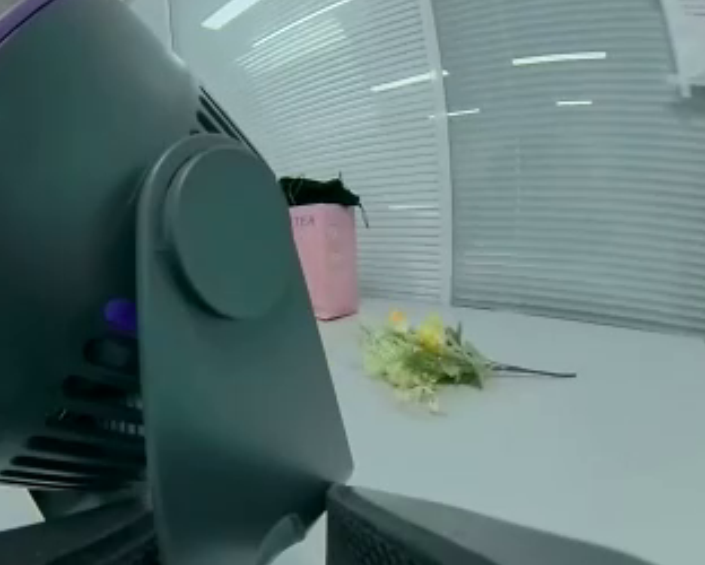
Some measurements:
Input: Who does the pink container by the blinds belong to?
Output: The photo can't show who owns it.
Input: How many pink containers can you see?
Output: Just one
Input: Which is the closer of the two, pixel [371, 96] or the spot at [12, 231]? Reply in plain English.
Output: That would be the spot at [12, 231].
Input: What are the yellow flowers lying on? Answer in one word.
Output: Table
